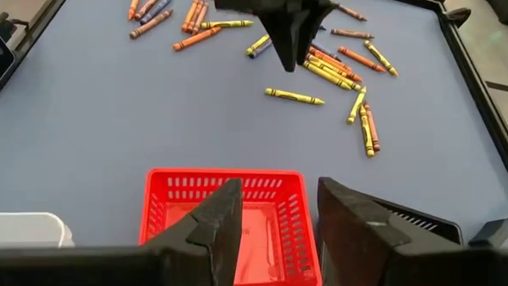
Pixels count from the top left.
The lateral offset of the dark blue crayon at [153, 10] from the gripper fingertips is 7 inches left.
The side of the gripper that the yellow crayon at [289, 96] is on is the right.
In the gripper's forward direction, the gap from the tips to the dark blue crayon at [153, 10] measures 16 inches.
To be aimed dead at the dark blue crayon at [153, 10], I should move in my camera view up.
The axial distance from the jaws to the yellow crayon at [289, 96] is 12 inches.
